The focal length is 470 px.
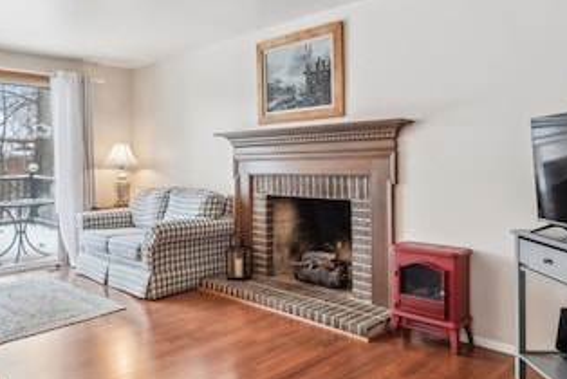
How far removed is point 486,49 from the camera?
2.77 meters

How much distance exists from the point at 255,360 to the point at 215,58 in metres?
2.98

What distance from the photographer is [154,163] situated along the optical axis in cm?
538

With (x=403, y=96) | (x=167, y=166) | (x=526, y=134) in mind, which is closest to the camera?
(x=526, y=134)

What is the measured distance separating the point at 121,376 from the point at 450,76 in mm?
2599

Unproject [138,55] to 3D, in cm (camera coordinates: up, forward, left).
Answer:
(145, 489, 157)

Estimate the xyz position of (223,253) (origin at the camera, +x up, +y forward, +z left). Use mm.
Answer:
(-585, 4336, 569)

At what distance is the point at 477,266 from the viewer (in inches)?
115

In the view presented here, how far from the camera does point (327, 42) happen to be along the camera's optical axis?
11.8 ft

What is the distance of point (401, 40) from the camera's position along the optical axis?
317 cm

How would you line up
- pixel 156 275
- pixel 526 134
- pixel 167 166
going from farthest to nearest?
pixel 167 166 → pixel 156 275 → pixel 526 134

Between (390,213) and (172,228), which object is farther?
(172,228)

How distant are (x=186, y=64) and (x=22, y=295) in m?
2.69

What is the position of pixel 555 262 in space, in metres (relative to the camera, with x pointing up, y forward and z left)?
(-0.33, 2.20, -1.25)

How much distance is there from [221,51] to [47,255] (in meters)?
2.96

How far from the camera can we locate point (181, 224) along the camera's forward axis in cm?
398

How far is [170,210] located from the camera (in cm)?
466

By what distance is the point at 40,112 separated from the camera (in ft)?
16.5

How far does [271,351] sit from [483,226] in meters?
1.48

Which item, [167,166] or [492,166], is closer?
[492,166]

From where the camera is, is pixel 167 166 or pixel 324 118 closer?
pixel 324 118

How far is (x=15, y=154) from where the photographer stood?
16.0 ft

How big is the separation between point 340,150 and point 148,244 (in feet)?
5.67
